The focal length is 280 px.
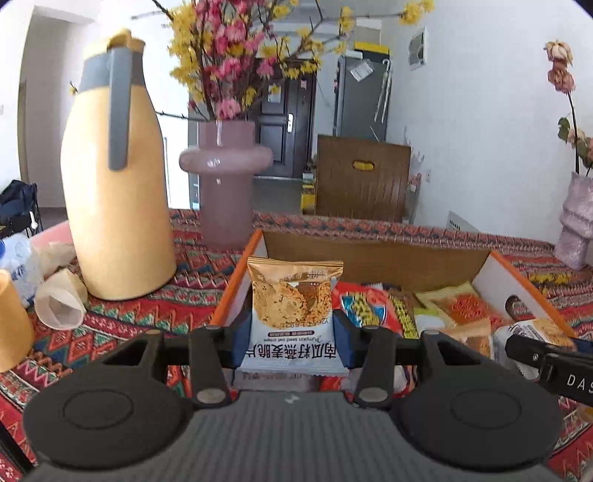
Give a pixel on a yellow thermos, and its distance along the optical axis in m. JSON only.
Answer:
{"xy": [115, 185], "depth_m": 0.235}

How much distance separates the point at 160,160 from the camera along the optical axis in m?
0.285

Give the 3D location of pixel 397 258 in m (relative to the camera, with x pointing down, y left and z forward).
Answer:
(0.013, -0.130, 0.332)

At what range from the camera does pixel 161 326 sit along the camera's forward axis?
10.00 inches

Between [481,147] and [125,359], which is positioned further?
[481,147]

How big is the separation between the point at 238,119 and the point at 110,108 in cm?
21.2

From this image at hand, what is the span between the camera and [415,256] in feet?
1.076

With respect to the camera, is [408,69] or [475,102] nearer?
[475,102]

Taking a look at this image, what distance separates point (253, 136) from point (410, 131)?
2.085 meters

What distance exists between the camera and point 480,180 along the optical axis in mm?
1103

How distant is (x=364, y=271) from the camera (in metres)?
0.344

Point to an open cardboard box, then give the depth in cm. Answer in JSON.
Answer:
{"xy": [374, 251], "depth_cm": 33.0}

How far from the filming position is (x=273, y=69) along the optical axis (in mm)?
315

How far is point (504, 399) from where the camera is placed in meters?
0.045

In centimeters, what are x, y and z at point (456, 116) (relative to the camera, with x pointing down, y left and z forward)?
(-76.5, -95.3, 128.8)

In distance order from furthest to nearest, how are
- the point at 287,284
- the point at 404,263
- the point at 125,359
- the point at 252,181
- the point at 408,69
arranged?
the point at 408,69 > the point at 252,181 > the point at 404,263 > the point at 287,284 > the point at 125,359

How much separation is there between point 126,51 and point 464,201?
1522 millimetres

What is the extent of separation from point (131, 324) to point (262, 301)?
0.672 ft

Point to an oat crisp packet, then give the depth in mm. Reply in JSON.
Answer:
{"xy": [292, 304], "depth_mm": 133}

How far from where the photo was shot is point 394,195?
109.3cm
